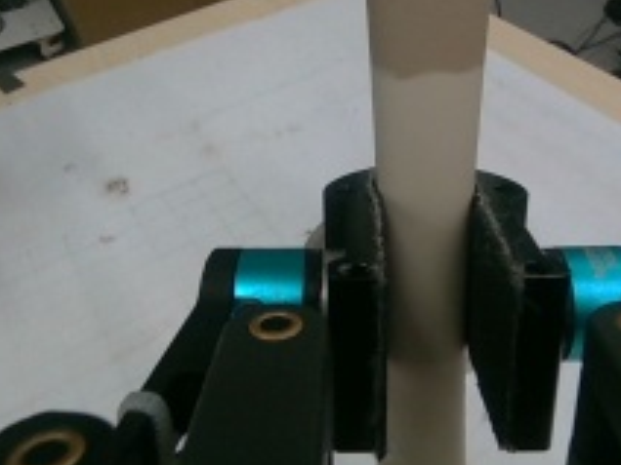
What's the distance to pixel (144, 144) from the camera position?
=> 513 millimetres
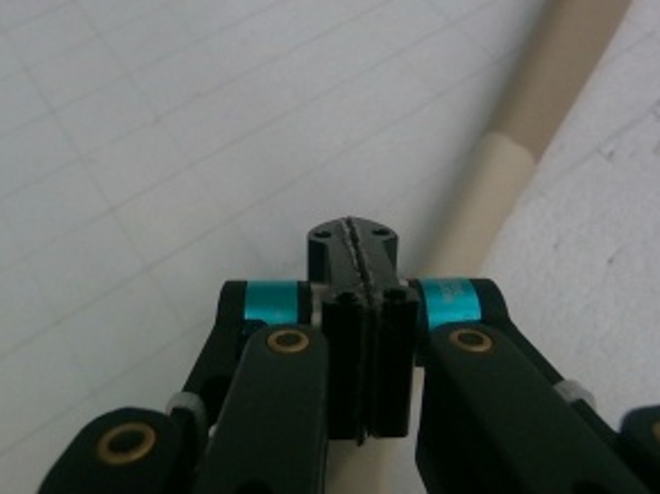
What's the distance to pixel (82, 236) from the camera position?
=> 120 millimetres
